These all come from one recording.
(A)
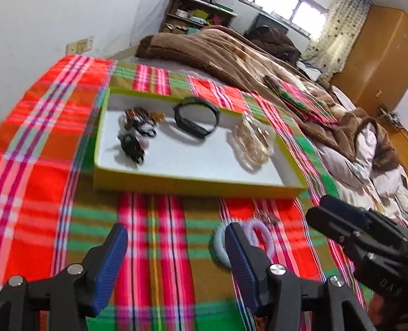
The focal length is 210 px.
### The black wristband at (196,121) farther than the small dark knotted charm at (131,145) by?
112 millimeters.

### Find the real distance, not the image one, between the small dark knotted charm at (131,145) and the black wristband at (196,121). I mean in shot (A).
138 millimeters.

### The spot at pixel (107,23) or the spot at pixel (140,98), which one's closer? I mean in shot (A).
The spot at pixel (140,98).

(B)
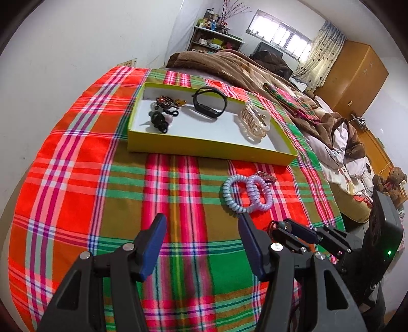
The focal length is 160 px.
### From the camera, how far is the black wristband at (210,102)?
295 millimeters.

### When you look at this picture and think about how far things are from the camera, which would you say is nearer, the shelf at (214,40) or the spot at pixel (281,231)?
The spot at pixel (281,231).

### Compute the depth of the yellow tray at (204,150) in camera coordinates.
201 millimeters.

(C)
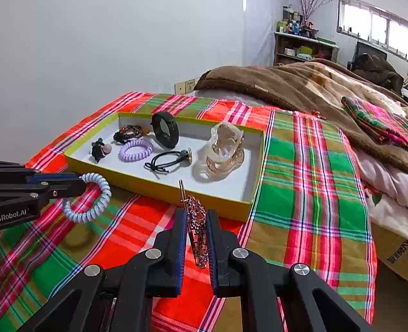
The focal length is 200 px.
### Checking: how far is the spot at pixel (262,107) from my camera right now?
433 millimeters.

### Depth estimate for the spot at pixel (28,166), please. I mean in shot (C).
278 millimeters.

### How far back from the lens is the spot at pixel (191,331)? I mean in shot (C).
119 millimeters.

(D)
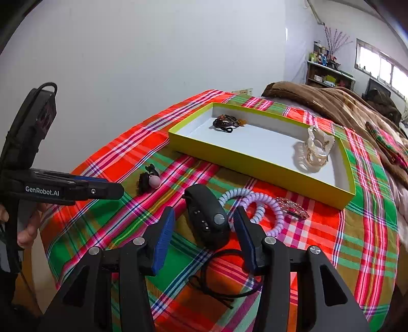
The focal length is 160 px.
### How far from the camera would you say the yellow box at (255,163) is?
183 millimeters.

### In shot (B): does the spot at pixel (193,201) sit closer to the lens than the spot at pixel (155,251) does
Nope.

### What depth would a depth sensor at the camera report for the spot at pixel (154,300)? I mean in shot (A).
143 millimeters.

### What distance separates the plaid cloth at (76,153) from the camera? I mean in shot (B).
152 millimeters.

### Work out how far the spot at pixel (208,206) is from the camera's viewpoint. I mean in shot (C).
205 millimeters.

